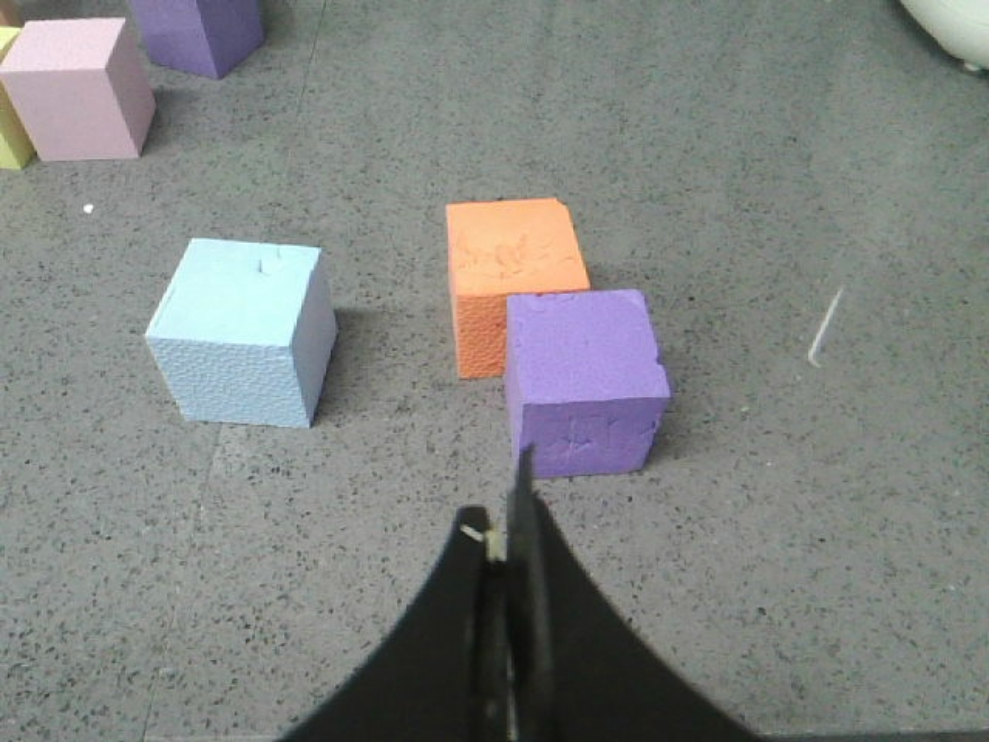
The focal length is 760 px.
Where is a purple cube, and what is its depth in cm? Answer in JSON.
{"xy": [584, 374], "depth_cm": 30.4}
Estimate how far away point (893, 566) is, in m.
0.317
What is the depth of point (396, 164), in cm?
48.8
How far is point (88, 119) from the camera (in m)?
0.462
